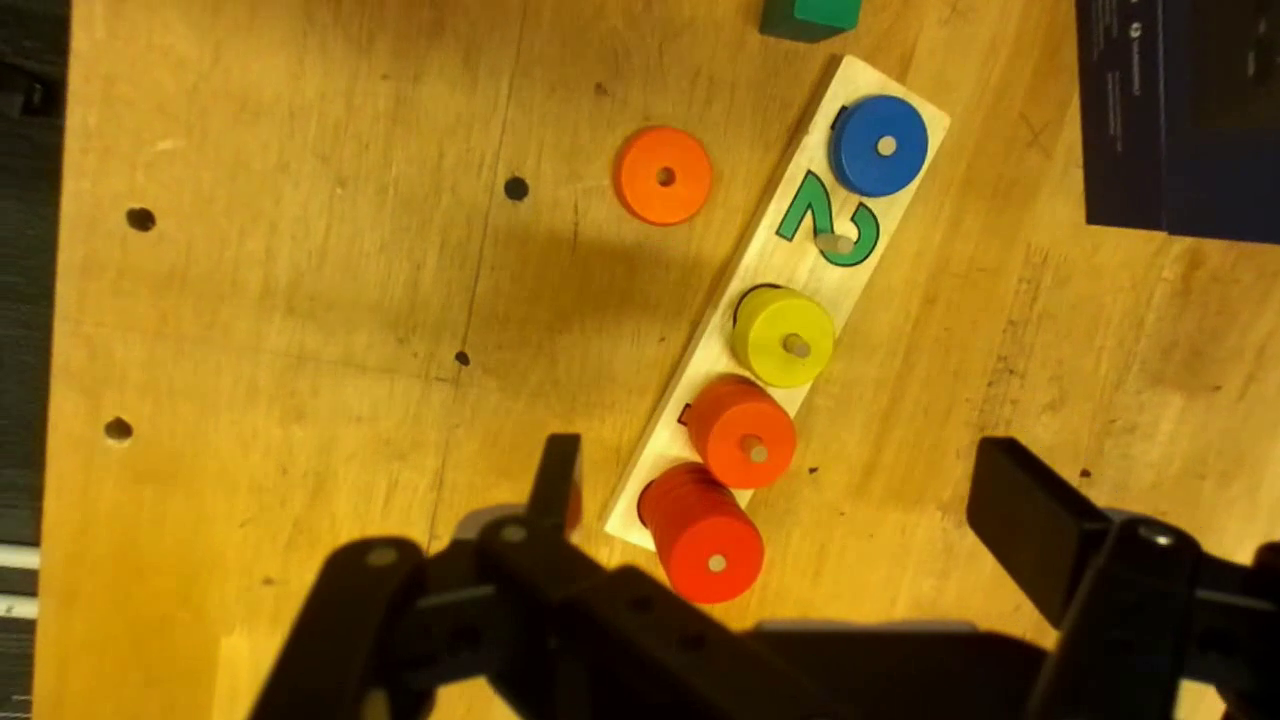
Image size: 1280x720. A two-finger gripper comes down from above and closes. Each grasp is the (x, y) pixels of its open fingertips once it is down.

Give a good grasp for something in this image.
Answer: [[683, 331], [847, 405]]

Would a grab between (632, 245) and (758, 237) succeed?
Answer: No

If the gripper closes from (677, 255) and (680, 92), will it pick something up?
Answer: Yes

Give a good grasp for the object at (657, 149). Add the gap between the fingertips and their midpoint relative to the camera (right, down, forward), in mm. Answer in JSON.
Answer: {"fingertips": [[655, 248], [663, 99]], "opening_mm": 56, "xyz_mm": [6, -74, 286]}

